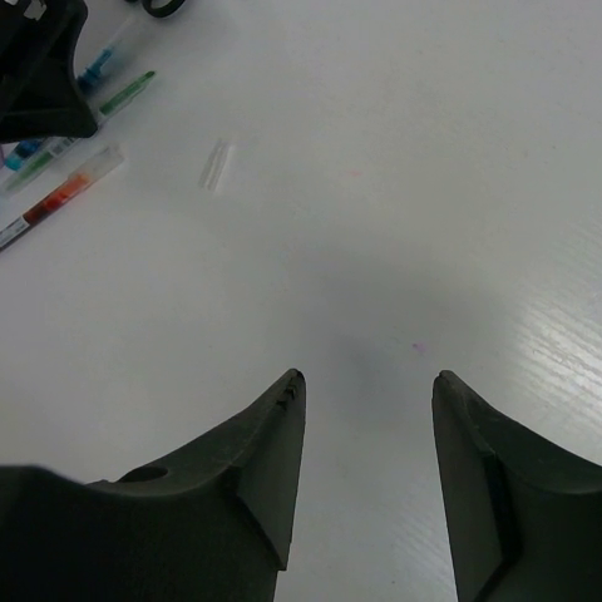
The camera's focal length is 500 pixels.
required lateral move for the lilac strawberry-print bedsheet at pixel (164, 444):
not in the image
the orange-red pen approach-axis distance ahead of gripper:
19.6 centimeters
